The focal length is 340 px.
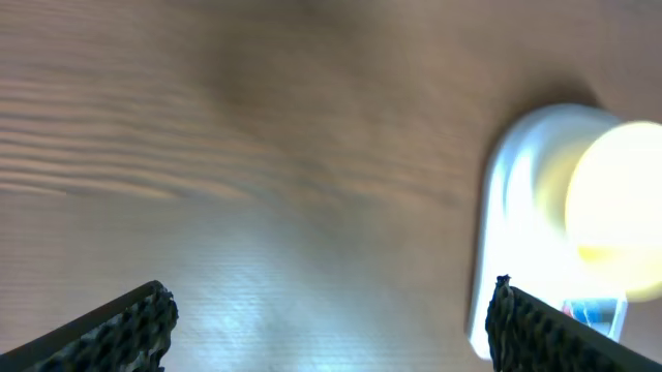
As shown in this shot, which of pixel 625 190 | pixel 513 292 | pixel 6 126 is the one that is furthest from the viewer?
pixel 625 190

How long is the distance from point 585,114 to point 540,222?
10.3 centimetres

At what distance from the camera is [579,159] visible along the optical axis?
0.25 m

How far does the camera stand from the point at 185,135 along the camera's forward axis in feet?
0.86

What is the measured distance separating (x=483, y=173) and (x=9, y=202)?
380 mm

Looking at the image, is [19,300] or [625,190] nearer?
[19,300]

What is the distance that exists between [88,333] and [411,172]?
0.26 meters

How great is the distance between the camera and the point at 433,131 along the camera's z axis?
29.8 cm

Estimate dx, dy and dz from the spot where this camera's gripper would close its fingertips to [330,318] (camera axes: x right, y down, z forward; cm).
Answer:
(-0.1, 8.1, 19.4)

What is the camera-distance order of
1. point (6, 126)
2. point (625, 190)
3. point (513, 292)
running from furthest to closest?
1. point (625, 190)
2. point (6, 126)
3. point (513, 292)

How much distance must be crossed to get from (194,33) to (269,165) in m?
0.12

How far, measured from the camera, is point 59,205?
248mm

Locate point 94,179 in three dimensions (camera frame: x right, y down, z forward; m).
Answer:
(-0.180, -0.005, 0.252)

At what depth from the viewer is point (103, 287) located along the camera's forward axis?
0.841 ft

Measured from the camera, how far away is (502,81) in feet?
1.01

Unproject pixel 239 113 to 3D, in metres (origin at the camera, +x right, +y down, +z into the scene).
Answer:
(-0.075, -0.059, 0.268)

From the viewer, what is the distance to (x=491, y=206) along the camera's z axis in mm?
288

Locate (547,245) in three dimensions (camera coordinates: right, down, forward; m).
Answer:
(0.168, 0.046, 0.261)

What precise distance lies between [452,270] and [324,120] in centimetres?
17.8

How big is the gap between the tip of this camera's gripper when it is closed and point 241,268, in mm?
197

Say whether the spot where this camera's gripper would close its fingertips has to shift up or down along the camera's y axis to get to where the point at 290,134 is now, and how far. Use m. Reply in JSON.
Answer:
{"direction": "up", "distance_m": 0.076}

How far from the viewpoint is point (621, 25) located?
0.33m

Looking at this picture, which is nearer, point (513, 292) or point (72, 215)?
point (513, 292)

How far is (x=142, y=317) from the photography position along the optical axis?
3.31 inches

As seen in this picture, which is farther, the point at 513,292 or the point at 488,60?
the point at 488,60

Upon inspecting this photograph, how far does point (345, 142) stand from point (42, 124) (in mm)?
228

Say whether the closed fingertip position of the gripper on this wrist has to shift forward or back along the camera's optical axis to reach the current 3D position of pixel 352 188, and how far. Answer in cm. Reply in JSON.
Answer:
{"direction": "forward", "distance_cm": 19.2}
